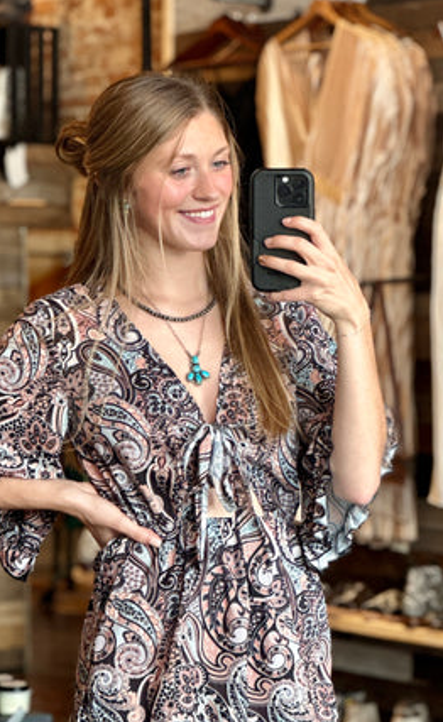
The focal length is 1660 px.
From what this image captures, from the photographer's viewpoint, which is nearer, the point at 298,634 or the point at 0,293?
the point at 298,634

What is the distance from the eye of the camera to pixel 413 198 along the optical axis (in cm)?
544

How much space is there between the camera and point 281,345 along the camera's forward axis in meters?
2.32

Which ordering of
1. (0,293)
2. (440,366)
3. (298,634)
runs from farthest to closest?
(0,293), (440,366), (298,634)

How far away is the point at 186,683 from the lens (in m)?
2.10

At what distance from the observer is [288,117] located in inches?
223

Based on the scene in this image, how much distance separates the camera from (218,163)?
7.26ft

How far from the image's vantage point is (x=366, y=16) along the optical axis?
18.3ft

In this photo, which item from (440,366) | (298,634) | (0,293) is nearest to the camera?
(298,634)

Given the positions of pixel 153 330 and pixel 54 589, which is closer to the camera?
pixel 153 330

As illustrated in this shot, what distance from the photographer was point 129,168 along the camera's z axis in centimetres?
222

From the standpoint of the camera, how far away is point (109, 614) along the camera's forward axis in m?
2.12

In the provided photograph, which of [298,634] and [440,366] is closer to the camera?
[298,634]

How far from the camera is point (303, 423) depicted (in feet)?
7.50

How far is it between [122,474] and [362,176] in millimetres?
3321

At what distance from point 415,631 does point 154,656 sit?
10.6 ft

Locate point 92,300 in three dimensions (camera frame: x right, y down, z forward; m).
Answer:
(-0.18, -0.08, 2.26)

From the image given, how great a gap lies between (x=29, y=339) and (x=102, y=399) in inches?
5.3

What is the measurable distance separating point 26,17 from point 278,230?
17.8 feet

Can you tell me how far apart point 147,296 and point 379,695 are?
12.4 feet

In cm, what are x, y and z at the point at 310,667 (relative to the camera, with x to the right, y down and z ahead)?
(12, 40, 217)

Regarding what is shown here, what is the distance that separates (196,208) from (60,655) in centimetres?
525

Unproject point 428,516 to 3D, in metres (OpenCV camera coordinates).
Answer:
(0.70, 0.53, 5.60)
